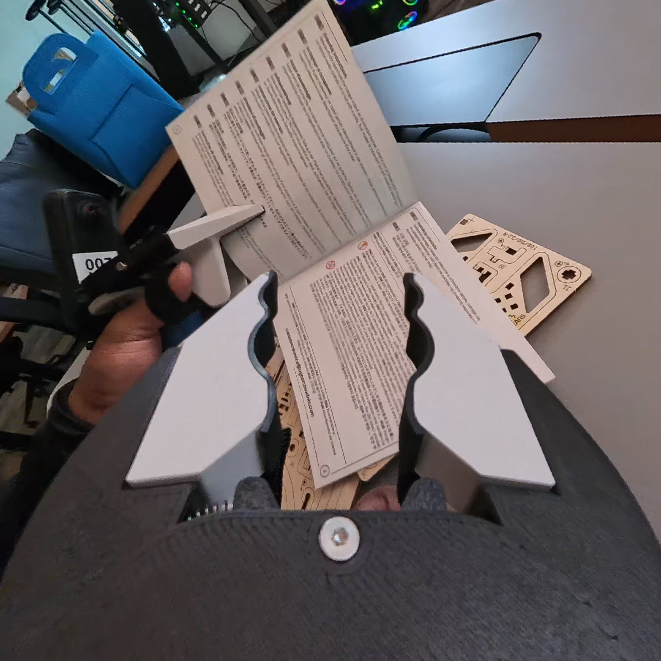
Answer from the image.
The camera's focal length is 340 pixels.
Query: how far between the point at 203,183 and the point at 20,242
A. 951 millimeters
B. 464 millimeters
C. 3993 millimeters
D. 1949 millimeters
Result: A
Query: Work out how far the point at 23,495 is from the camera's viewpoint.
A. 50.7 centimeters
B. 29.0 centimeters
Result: B
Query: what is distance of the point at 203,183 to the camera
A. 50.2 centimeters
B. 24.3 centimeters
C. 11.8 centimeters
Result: B
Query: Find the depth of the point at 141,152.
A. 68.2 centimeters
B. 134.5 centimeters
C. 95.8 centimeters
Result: C
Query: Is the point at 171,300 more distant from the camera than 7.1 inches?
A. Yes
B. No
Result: A
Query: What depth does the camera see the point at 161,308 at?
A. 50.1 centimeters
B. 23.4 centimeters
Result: B
